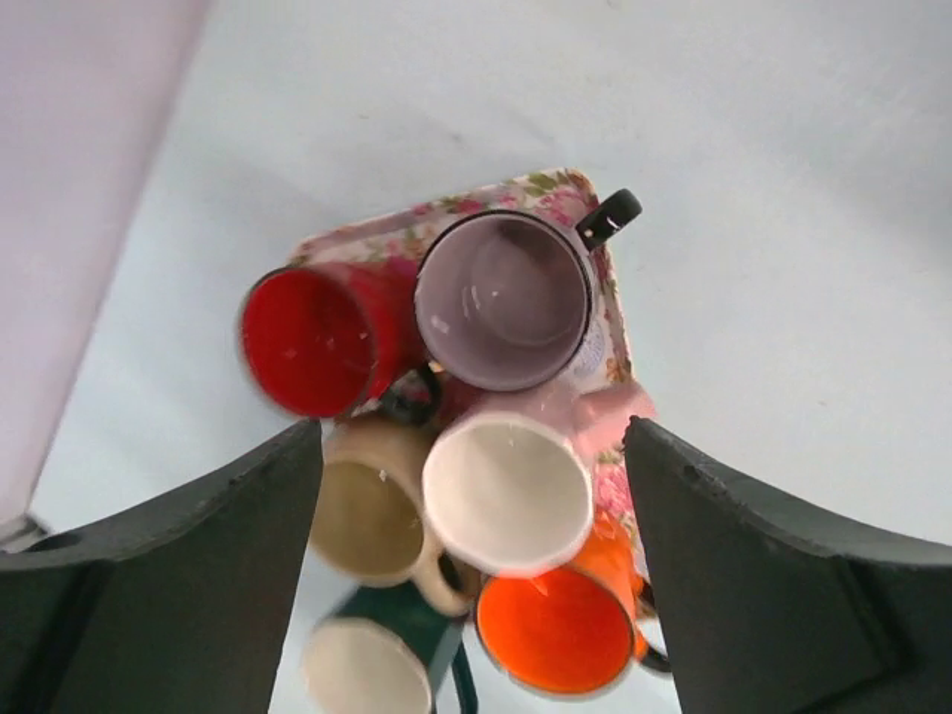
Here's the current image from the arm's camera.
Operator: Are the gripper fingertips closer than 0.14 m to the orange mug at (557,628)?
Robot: No.
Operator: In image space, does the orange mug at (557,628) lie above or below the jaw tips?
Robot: In the image, the orange mug at (557,628) is below the jaw tips.
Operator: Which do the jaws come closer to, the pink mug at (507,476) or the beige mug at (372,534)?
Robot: Should be the pink mug.
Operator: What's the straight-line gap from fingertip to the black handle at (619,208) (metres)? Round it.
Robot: Distance is 0.17 m.
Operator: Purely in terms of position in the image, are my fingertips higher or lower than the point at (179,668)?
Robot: The fingertips are higher in the image.
